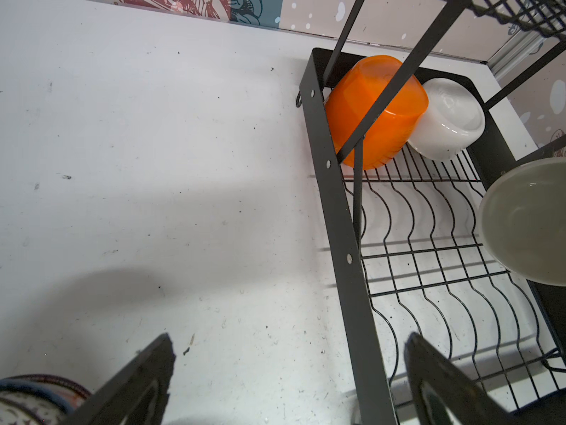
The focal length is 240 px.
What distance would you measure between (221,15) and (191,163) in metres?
0.29

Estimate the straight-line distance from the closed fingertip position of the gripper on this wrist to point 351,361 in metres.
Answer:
0.16

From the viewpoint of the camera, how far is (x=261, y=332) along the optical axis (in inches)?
9.15

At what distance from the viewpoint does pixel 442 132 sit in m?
0.31

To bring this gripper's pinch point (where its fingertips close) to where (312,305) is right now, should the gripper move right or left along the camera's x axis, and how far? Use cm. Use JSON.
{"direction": "right", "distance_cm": 3.0}

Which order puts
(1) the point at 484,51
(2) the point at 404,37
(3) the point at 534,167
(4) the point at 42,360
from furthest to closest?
(1) the point at 484,51, (2) the point at 404,37, (3) the point at 534,167, (4) the point at 42,360

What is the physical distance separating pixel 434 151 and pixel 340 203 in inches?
7.76

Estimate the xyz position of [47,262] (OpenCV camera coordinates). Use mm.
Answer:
(-204, 41, 211)

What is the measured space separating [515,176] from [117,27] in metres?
0.51

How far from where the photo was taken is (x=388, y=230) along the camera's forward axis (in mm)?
304

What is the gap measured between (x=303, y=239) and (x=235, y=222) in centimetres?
8.0

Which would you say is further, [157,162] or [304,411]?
[157,162]

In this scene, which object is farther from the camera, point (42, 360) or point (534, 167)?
point (534, 167)

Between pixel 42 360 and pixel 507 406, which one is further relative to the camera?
pixel 507 406

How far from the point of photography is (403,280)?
0.28 m

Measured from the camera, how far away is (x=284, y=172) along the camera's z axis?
303 mm

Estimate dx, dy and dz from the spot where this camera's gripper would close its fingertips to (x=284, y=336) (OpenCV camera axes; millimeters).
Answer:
(1, 65, 141)

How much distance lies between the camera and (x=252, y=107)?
329 millimetres

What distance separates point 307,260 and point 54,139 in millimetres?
291

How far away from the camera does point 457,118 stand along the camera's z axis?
12.12 inches

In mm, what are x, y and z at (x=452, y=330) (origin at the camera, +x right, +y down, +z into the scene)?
(199, 128, 277)

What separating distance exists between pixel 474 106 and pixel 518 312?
26.2 cm

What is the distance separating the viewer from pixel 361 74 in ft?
0.81

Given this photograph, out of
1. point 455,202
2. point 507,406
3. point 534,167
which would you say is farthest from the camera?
point 455,202

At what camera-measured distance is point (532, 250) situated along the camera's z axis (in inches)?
9.84

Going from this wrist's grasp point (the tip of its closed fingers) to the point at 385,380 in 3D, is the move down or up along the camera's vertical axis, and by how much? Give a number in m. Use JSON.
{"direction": "down", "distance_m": 0.065}

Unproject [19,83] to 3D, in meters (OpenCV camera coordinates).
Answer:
(-0.286, -0.131, 0.262)
